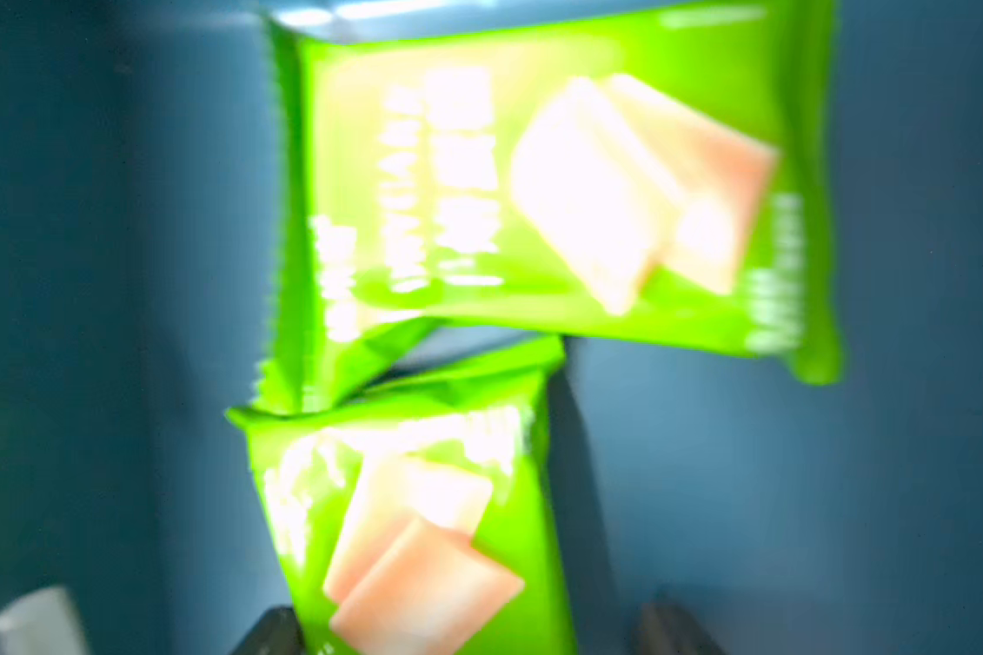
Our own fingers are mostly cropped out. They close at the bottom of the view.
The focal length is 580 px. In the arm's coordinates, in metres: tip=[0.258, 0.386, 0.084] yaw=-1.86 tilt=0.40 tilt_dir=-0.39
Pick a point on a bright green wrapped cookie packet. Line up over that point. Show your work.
Bright green wrapped cookie packet: pixel (421, 590)
Going straight down, the gripper lands at: (462, 647)
Gap right in the image ≈ -0.006 m
Gap up in the image ≈ 0.016 m
Image right, in the arm's axes = (cos(yaw), sin(yaw)) = (cos(-1.86), sin(-1.86)) = (-0.285, -0.958)
Image up, in the arm's axes = (-sin(yaw), cos(yaw)) = (0.958, -0.285)
Move = gap right × image right + gap up × image up = -0.006 × (-0.285, -0.958) + 0.016 × (0.958, -0.285) = (0.017, 0.001) m
Target = tip + move = (0.258, 0.386) + (0.017, 0.001) = (0.275, 0.387) m
Length of the move = √(0.017² + 0.001²) = 0.017 m
Lined up before moving (within 0.02 m)? 0.017 < 0.02, so yes
